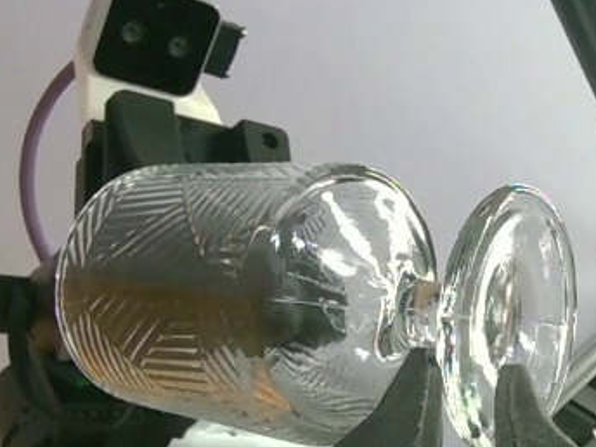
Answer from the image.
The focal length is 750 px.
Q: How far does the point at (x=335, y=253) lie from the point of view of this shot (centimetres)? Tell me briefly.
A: Depth: 16.1cm.
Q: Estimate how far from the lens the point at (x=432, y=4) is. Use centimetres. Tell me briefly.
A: Roughly 81.5cm.
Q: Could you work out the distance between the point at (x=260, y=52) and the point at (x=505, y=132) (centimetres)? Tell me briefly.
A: Roughly 29.8cm in a straight line.
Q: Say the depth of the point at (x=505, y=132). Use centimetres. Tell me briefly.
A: Roughly 87.2cm from the viewpoint.
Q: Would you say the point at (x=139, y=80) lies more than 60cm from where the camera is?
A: no
